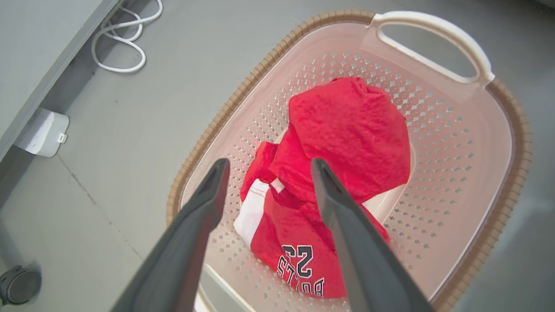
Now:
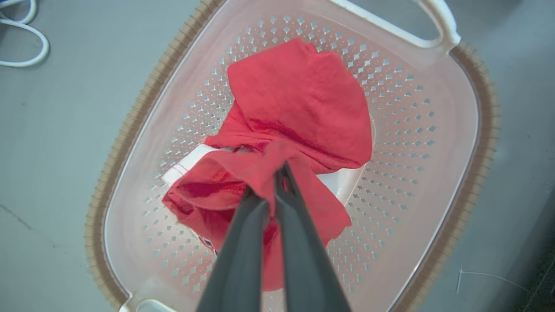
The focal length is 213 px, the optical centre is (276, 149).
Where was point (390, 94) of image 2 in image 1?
[432, 124]
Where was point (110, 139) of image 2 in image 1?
[178, 139]
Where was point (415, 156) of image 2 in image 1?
[453, 180]
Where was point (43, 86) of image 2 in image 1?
[134, 90]
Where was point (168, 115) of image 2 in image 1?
[244, 116]
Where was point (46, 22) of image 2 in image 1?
[147, 41]
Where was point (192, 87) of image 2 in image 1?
[264, 98]
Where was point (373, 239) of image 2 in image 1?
[408, 254]
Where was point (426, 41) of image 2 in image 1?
[465, 78]
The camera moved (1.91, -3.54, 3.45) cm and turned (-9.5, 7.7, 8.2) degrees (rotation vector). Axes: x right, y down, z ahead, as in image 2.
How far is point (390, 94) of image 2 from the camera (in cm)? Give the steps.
Same point in image 1: (432, 124)
Lens distortion: small
Without the rotation = (432, 124) rotated by (9.5, -7.7, -8.2) degrees = (390, 71)
Parallax in y = 71 - 94 = -23 px
Pixels from centre = 71 - 149 = -78 px
Depth = (focal length · move down - pixels from centre · move ahead) / parallax = (213 · (-3.54) - (-78) · 3.45) / (-23) = (-754.02 - (-269.1)) / (-23) = -484.92 / (-23) = 21.1 cm
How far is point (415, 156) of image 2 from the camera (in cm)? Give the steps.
Same point in image 1: (453, 180)
Lens distortion: too large to triangulate
Estimated depth ≈ 19.6 cm
